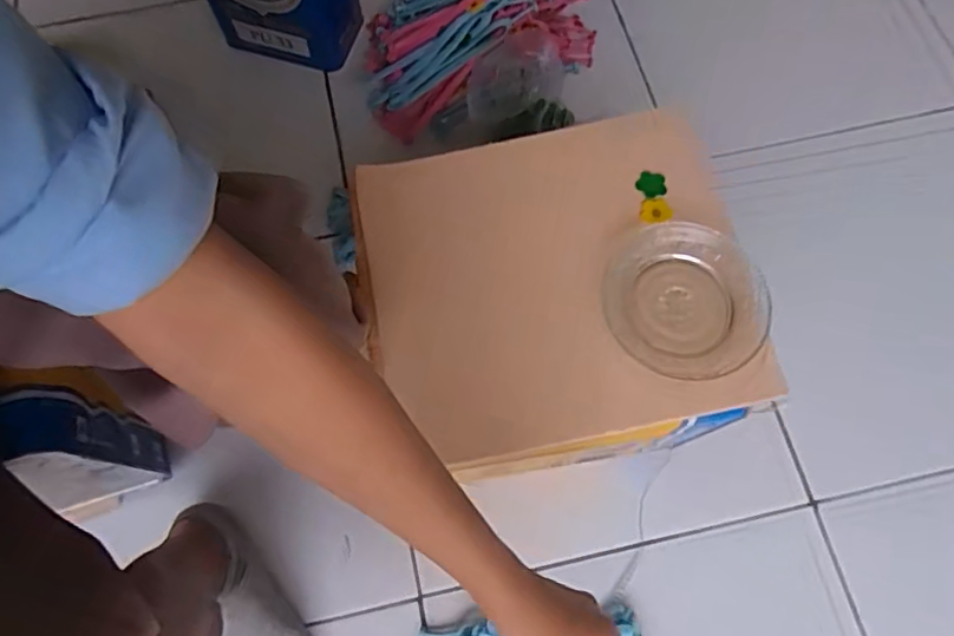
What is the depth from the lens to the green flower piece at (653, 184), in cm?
52.3
